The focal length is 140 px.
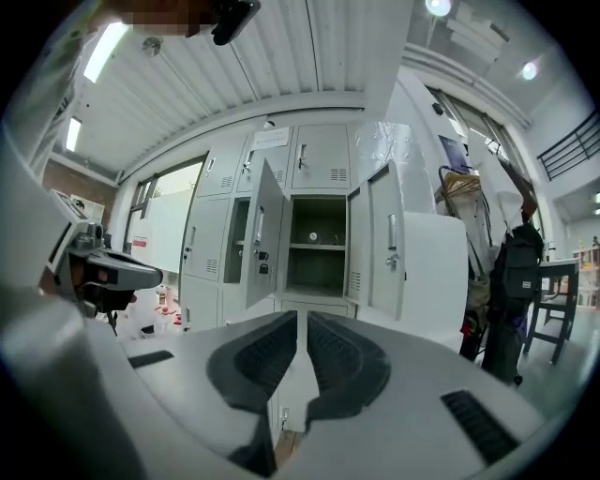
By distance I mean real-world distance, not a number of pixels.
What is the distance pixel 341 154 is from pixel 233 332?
0.756m

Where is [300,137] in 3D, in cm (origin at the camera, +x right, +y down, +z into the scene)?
(-0.9, -56.2, 66.5)

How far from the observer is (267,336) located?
0.219 feet

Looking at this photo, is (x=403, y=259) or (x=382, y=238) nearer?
(x=403, y=259)

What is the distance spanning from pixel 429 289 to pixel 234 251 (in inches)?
34.38

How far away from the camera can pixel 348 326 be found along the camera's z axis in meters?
0.081

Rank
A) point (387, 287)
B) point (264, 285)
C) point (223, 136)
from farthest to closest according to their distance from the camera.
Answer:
point (223, 136) > point (264, 285) > point (387, 287)

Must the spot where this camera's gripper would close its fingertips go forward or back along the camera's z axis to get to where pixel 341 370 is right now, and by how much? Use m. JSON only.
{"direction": "back", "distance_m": 0.042}

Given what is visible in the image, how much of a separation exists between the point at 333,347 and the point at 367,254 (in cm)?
38.6

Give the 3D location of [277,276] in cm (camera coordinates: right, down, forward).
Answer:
(-10.0, 14.3, 56.9)

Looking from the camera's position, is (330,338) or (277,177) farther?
(277,177)

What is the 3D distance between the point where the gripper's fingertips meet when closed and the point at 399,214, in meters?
0.345

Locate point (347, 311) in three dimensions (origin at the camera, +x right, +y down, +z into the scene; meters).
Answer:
(0.174, 0.272, 0.502)

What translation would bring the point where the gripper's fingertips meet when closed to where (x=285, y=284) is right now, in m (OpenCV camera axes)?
(-0.063, 0.127, 0.467)

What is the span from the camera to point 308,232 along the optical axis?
0.964 m

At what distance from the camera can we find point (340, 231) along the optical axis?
3.047 ft

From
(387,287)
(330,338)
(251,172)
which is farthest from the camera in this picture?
(251,172)

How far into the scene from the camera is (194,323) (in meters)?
0.601

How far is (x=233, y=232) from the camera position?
2.205 feet

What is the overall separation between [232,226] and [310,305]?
20.36 inches

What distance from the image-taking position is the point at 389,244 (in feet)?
1.105

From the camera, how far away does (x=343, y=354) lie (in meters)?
0.066

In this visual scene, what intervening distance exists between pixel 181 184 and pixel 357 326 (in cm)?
299.8

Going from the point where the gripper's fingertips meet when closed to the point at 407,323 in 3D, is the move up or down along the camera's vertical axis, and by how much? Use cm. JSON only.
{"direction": "down", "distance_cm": 24.7}

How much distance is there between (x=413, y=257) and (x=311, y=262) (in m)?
0.626

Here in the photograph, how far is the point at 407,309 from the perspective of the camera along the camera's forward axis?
1.343 ft

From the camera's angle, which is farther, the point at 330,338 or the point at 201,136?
the point at 201,136
